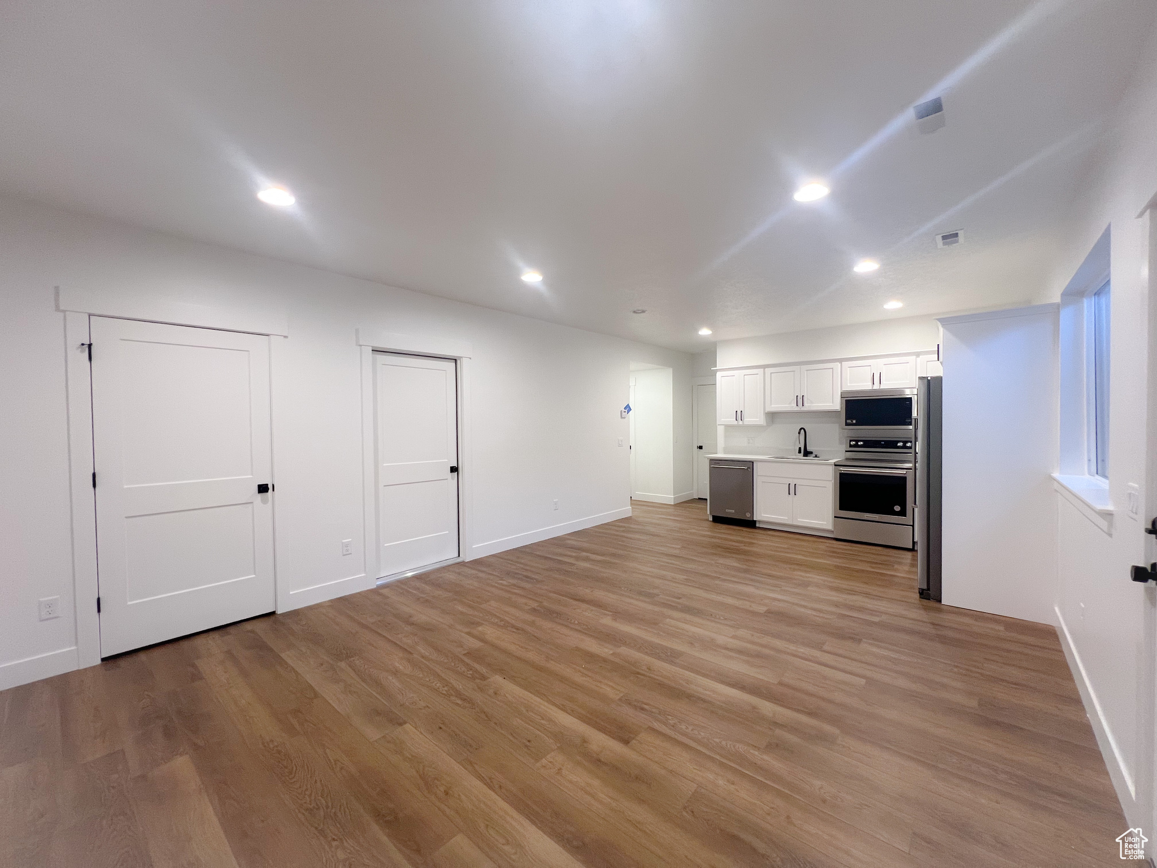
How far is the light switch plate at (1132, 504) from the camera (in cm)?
160.6
